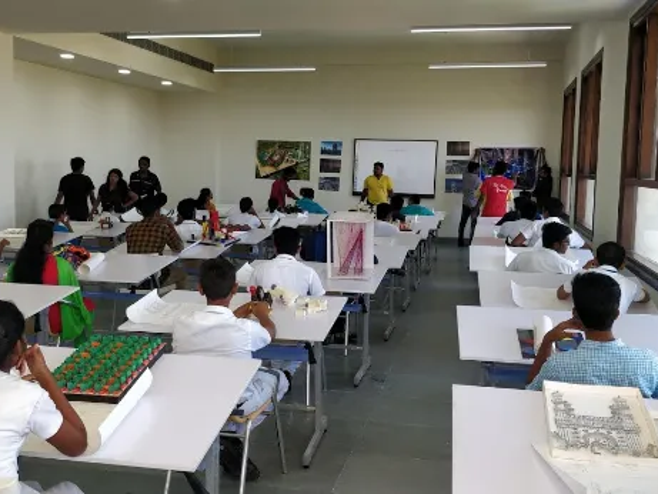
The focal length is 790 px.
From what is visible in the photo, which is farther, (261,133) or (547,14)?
(261,133)

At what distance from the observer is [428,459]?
3891 millimetres

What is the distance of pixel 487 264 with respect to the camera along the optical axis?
5.75 meters

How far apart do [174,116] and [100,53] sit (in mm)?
4763

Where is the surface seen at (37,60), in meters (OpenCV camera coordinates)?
(-3.71, -2.38, 9.97)

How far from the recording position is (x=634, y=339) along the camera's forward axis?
346 centimetres

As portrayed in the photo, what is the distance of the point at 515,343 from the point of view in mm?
3288

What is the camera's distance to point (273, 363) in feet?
13.0

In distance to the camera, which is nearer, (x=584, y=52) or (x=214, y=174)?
(x=584, y=52)

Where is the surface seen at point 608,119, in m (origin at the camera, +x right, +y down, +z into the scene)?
(2.45, -1.12, 7.11)

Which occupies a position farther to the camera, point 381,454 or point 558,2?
point 558,2

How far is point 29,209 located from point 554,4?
7059 millimetres

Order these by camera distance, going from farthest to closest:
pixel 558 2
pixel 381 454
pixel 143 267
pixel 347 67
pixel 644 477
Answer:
pixel 347 67
pixel 558 2
pixel 143 267
pixel 381 454
pixel 644 477

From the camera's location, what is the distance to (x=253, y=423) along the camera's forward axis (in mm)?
3202

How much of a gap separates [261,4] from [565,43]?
7.27 meters

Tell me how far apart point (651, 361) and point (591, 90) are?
702 centimetres

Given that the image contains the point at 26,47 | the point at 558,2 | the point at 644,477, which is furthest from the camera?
the point at 26,47

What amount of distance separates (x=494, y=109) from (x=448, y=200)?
5.60 feet

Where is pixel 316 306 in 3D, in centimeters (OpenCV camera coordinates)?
(-7, 30, 398)

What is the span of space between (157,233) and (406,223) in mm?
3372

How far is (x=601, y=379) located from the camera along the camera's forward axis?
2.56 m

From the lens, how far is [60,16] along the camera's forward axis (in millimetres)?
7176

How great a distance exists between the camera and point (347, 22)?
749cm
